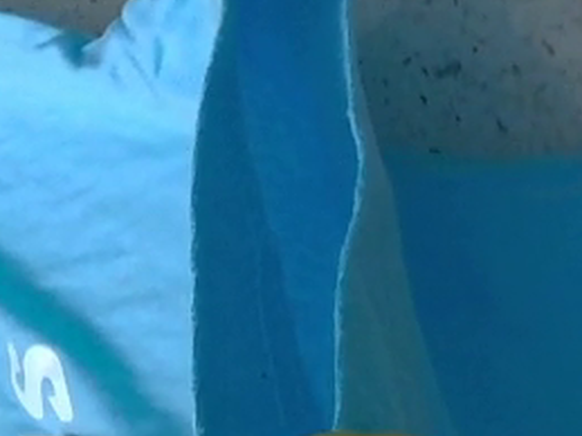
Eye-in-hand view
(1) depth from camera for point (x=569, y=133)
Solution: 20.9 cm
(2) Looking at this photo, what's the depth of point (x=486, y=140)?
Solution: 21.9 cm
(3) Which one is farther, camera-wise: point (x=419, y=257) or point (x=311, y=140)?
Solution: point (x=419, y=257)
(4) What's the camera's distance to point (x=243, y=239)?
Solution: 16.8 cm
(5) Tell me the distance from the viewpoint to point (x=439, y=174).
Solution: 22.4 cm
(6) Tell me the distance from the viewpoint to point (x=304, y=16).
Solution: 17.5 cm
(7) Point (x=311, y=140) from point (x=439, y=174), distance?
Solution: 6.2 cm
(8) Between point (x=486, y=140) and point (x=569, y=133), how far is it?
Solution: 2.1 cm
